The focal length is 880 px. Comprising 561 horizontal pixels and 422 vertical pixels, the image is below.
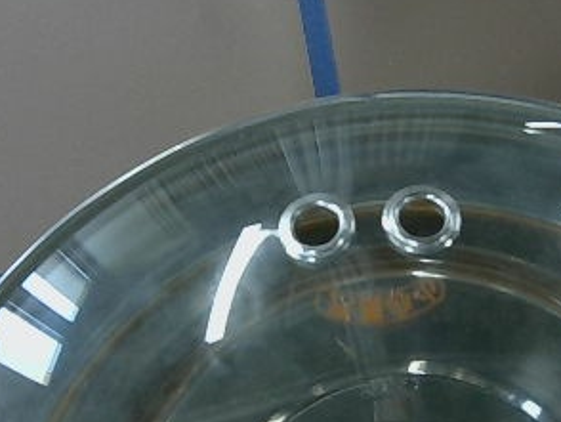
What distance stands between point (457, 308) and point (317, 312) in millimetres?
43

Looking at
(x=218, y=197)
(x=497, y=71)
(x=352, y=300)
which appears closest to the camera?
(x=218, y=197)

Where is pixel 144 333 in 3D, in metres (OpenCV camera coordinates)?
(-0.038, 0.034, 0.247)

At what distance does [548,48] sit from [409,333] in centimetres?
14.1

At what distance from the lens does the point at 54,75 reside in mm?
371

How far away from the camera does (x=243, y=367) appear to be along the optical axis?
0.892ft

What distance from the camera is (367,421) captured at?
11.12 inches

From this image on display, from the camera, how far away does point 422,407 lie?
0.917 feet

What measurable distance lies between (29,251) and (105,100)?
0.534 feet

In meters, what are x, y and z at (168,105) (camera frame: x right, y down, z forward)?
(-0.044, -0.042, 0.362)

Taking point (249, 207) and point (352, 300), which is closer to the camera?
point (249, 207)

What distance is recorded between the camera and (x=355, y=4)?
1.176 ft

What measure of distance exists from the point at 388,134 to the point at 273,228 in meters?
0.042

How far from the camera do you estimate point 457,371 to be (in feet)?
0.903

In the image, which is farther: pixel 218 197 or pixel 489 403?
pixel 489 403

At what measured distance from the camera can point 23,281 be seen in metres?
0.214

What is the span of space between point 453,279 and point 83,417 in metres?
0.112

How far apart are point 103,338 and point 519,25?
0.683 ft

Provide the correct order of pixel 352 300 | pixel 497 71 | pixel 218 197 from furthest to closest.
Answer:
pixel 497 71 → pixel 352 300 → pixel 218 197

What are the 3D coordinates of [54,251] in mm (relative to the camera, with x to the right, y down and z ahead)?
(-54, 10, 215)

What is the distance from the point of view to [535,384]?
26.8 cm

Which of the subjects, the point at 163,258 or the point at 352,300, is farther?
the point at 352,300

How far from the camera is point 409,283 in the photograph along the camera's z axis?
26.1 centimetres
